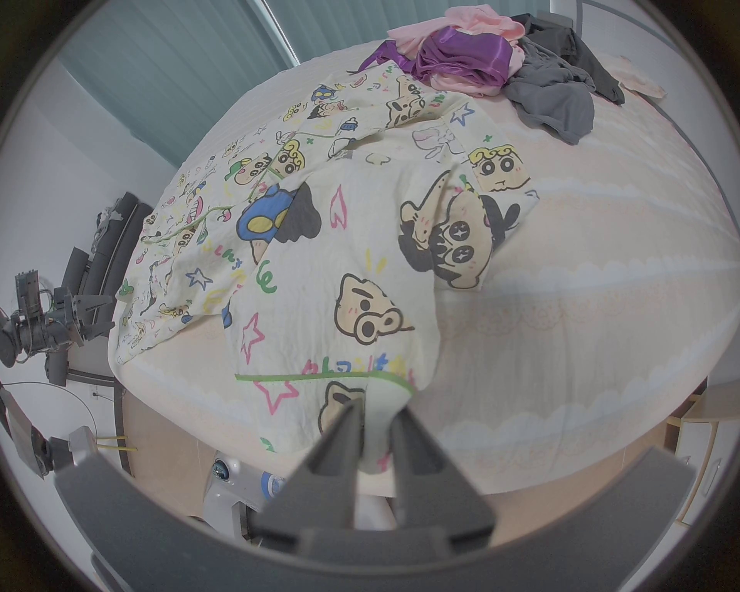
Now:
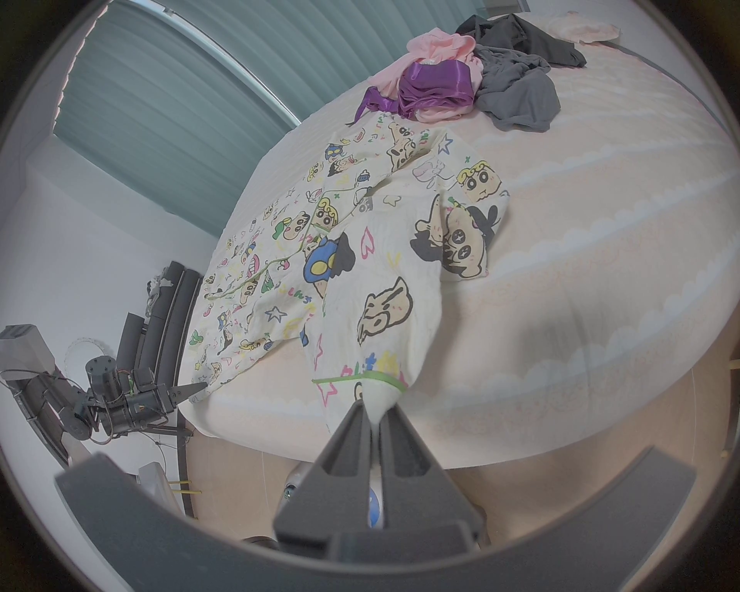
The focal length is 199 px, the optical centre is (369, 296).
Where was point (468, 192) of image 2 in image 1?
[480, 177]
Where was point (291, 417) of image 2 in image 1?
[210, 411]
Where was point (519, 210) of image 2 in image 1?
[533, 220]
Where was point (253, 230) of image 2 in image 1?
[209, 167]
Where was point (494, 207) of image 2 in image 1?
[516, 206]
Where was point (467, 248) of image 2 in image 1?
[469, 249]
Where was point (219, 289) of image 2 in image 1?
[157, 232]
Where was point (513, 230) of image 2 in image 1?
[523, 241]
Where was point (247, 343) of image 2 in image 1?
[166, 308]
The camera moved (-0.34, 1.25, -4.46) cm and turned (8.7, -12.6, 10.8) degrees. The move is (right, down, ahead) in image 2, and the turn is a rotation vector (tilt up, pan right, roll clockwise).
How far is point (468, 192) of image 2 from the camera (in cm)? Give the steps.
Same point in image 1: (480, 177)
Lens distortion: too large to triangulate
Estimated depth ≈ 14.6 cm
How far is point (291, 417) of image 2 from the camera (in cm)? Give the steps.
Same point in image 1: (210, 411)
Lens distortion: too large to triangulate
Estimated depth ≈ 16.9 cm
